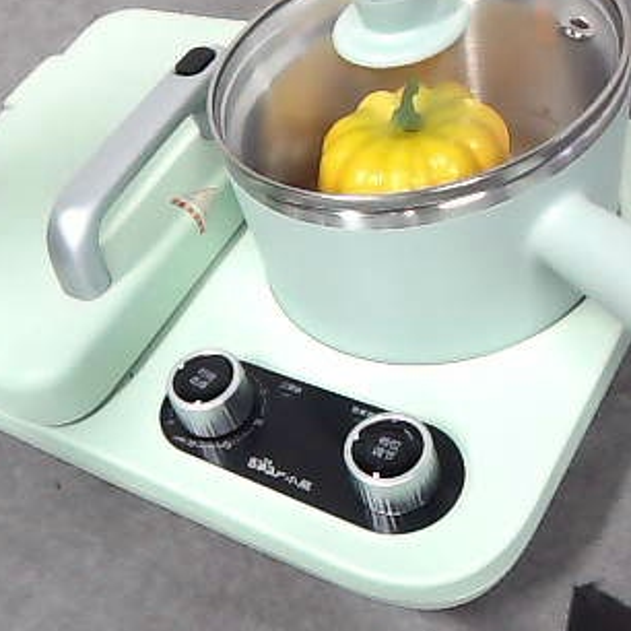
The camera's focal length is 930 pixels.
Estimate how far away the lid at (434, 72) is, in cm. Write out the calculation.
Real size ~ 15.5 cm
Edges: (221, 143), (624, 9)
Size in the image = sqrt((624 - 221)**2 + (143 - 9)**2) = 425 px
Distance from the camera = focal length * real size / size in the image = 930 * 15.5 / 425 = 33.9 cm
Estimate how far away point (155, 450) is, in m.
0.392
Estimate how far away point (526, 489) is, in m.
0.334
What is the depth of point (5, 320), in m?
0.421
